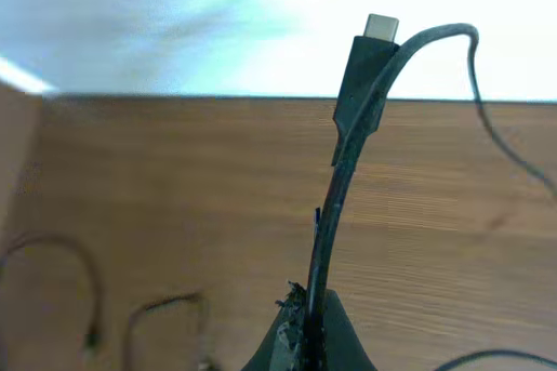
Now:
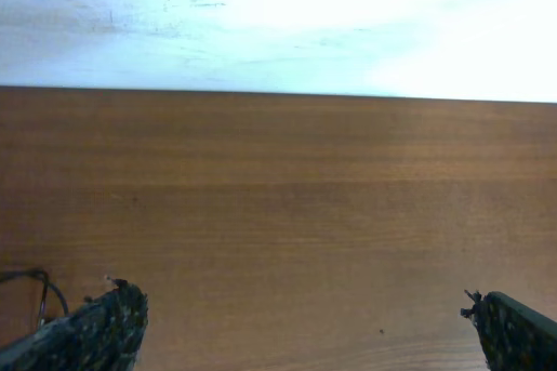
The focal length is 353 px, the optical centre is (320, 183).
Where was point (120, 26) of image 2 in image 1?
[281, 24]
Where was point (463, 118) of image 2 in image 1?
out of view
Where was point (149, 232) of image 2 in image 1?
[302, 275]
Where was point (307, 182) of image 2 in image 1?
[512, 230]
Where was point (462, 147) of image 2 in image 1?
out of view
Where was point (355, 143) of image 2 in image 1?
out of view
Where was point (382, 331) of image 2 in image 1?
out of view
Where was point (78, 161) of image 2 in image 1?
[232, 182]
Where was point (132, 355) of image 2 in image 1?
on the gripper
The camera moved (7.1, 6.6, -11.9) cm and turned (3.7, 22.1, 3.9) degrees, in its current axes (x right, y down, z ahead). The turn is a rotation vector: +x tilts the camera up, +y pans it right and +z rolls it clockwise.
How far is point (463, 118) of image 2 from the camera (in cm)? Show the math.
Same point in image 1: out of view, so can't triangulate
Depth ≈ 61.0 cm
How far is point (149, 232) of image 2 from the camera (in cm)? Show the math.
Same point in image 1: (302, 275)
Lens distortion: small
With the camera's turn undone = (302, 275) rotated by (-3.7, -22.1, -3.9) degrees = (162, 317)
Shift in y = 317 - 232 = 85 px
Pixels from centre = 317 - 183 = 134 px
Depth = (focal length · move down - pixels from centre · move ahead) / shift = (353 · 6.6 - 134 · (-11.9)) / 85 = (2329.8 - (-1594.6)) / 85 = 3924.4 / 85 = 46.2 cm
